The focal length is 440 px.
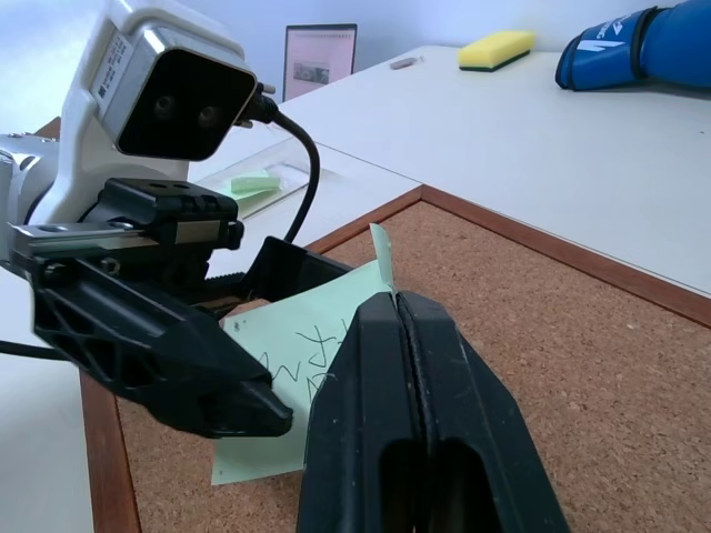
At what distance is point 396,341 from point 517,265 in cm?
21.8

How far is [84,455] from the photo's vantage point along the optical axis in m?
0.243

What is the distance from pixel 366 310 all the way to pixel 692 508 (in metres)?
0.153

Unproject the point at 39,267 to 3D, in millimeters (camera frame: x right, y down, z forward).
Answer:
(-77, 0, 107)

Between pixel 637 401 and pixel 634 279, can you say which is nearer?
pixel 637 401

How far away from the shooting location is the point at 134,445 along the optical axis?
0.723ft

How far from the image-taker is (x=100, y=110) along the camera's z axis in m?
0.130

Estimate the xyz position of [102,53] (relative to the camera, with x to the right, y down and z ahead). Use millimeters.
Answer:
(-72, -62, 125)

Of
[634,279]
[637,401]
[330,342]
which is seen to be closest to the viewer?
[330,342]

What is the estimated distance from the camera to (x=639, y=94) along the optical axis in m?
0.468

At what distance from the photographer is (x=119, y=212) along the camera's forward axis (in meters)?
0.139

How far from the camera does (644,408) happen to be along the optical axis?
0.587 ft

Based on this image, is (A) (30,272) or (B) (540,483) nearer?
(B) (540,483)

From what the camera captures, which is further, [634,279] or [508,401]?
[634,279]

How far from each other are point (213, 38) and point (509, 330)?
189mm

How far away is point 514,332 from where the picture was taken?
0.743 feet

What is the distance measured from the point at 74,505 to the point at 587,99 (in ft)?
1.930

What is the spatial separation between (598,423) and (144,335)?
0.176m

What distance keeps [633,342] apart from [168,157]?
0.714 ft

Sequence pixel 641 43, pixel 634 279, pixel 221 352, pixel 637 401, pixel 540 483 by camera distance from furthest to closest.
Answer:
1. pixel 641 43
2. pixel 634 279
3. pixel 637 401
4. pixel 221 352
5. pixel 540 483

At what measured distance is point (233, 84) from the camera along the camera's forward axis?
0.137 m

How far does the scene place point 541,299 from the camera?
0.241 metres

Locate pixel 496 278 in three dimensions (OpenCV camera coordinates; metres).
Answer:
(0.088, 0.007, 0.263)
